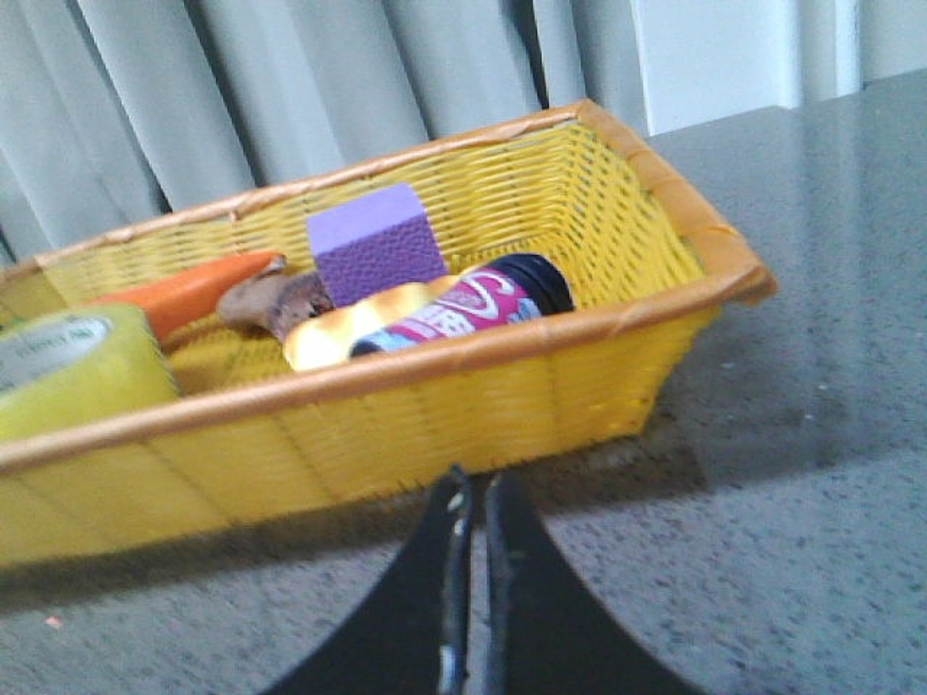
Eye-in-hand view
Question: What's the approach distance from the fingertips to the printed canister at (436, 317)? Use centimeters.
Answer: 13.7 cm

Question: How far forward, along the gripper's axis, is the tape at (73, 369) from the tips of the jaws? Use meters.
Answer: 0.181 m

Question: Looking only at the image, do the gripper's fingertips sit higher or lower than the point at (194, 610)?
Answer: higher

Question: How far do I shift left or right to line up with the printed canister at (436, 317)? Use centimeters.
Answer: 1.0 cm left

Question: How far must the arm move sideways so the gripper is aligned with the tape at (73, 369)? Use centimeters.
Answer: 16.5 cm left

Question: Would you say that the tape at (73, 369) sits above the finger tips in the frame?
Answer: yes

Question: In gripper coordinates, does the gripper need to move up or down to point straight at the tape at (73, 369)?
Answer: down

